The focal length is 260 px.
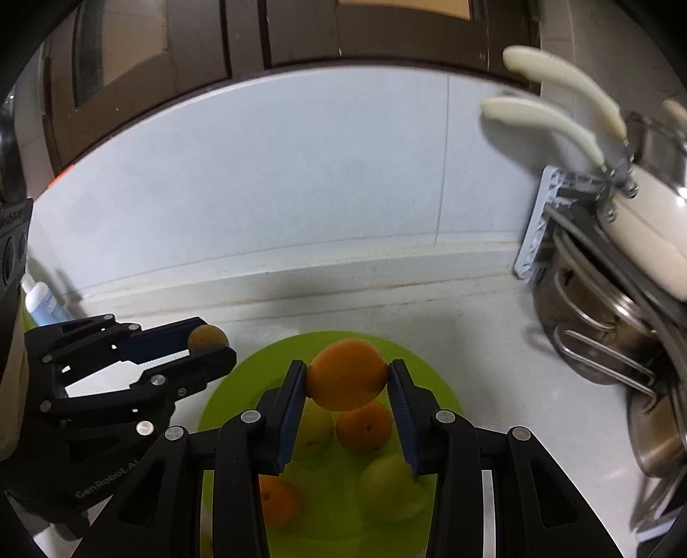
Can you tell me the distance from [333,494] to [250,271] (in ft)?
0.81

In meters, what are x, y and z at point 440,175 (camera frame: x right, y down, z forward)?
(0.098, -0.126, 0.247)

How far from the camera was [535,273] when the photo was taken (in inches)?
11.59

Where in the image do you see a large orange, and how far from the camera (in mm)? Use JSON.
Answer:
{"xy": [346, 374], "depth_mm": 107}

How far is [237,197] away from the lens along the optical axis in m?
0.24

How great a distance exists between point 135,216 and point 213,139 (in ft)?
0.47

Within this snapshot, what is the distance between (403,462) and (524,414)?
141 millimetres

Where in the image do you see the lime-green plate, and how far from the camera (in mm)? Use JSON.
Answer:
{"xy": [434, 378], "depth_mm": 210}

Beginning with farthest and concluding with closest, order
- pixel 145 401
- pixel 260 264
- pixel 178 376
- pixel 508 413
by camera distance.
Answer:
pixel 260 264 > pixel 508 413 > pixel 178 376 > pixel 145 401

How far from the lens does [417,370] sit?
0.714 feet

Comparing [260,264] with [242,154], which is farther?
[260,264]

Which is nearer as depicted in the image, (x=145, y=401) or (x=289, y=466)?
(x=145, y=401)

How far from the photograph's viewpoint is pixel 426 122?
0.21m

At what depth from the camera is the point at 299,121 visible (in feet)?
0.65

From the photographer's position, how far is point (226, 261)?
292 millimetres

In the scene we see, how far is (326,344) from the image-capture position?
245 millimetres

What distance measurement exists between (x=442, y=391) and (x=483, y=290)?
17.0 centimetres

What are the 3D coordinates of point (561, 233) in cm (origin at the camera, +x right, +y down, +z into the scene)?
(22.4, -6.4, 20.5)

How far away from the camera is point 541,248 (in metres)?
0.27

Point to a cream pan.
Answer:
(644, 232)
